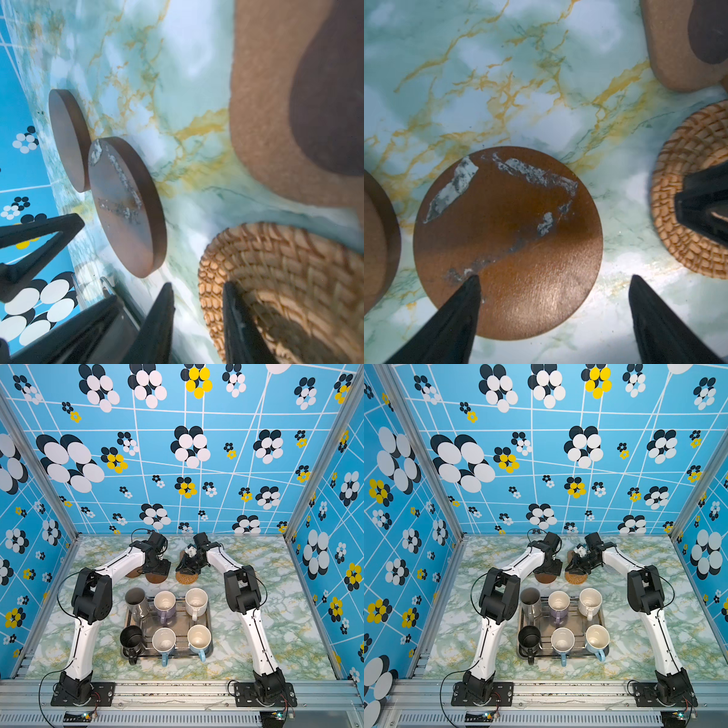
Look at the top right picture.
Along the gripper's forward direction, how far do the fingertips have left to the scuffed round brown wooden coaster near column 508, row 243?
2.6 centimeters

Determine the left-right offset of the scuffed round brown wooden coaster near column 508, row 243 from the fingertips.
left by 2.5 centimeters

